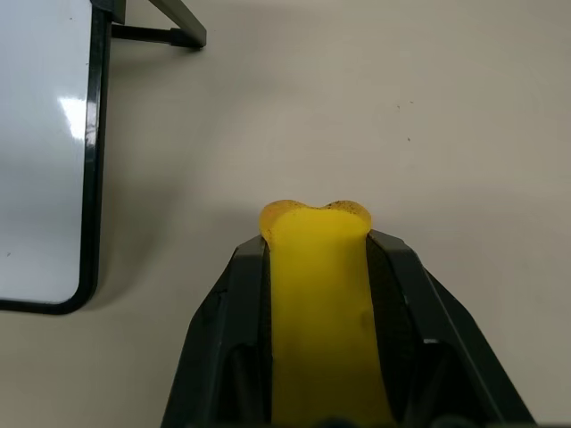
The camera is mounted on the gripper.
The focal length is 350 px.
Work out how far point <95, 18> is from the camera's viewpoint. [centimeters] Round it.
10

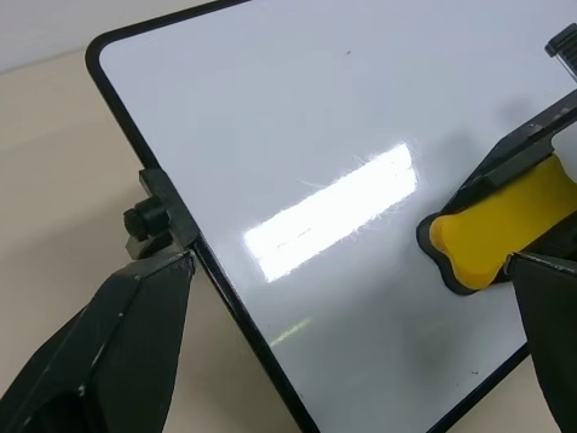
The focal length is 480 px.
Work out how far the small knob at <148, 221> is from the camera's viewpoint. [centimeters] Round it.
17

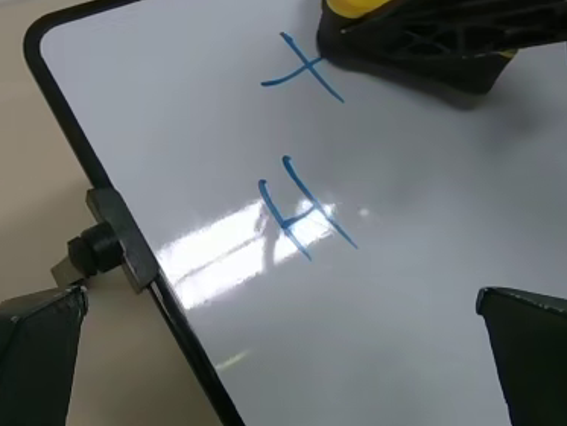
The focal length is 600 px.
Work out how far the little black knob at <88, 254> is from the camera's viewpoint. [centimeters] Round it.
17

